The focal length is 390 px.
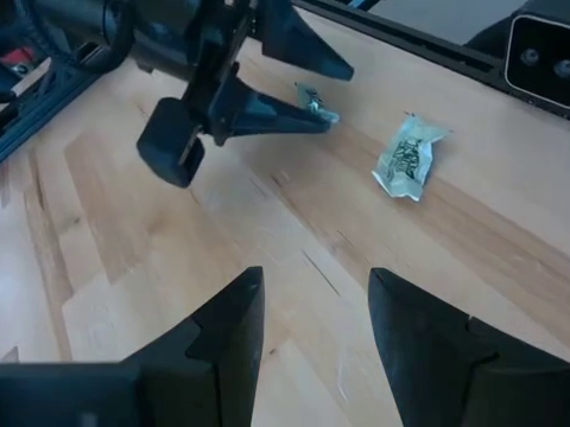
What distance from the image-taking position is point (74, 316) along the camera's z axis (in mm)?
277

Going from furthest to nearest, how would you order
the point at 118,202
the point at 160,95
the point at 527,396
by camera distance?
the point at 160,95 → the point at 118,202 → the point at 527,396

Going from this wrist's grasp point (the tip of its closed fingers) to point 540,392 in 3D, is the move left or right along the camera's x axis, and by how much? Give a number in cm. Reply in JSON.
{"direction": "right", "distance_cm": 2.1}

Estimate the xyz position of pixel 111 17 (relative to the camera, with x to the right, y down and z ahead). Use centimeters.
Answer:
(-10.6, -11.9, 23.1)

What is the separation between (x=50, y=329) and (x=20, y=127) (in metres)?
0.291

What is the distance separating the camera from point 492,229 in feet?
0.620

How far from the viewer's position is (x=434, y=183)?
21.4 cm

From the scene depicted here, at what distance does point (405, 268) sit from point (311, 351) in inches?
2.52

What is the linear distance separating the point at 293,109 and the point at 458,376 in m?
0.210

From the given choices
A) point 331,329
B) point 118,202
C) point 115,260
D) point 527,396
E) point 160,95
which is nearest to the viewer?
point 527,396

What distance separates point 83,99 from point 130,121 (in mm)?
117

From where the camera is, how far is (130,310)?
0.258m

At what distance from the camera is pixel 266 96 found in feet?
0.804

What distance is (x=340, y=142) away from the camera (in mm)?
257

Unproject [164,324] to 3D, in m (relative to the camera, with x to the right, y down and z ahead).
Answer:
(-0.076, 0.070, 0.240)

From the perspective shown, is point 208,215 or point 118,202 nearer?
point 208,215

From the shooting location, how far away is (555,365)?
2.21 inches

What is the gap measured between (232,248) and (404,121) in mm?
136

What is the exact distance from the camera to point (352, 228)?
0.221 meters

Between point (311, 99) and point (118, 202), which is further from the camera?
point (118, 202)

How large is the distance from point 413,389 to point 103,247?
28.2 centimetres

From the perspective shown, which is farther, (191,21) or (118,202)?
(118,202)

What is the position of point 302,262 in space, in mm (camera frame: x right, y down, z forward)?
(10, 29, 223)

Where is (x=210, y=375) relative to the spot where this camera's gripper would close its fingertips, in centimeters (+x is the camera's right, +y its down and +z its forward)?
(-2.0, 0.3, -5.5)

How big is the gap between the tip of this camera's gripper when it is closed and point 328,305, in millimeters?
99

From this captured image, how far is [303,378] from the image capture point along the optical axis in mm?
189

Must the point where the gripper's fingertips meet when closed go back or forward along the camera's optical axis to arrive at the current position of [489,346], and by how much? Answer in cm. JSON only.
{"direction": "back", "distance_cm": 4.7}
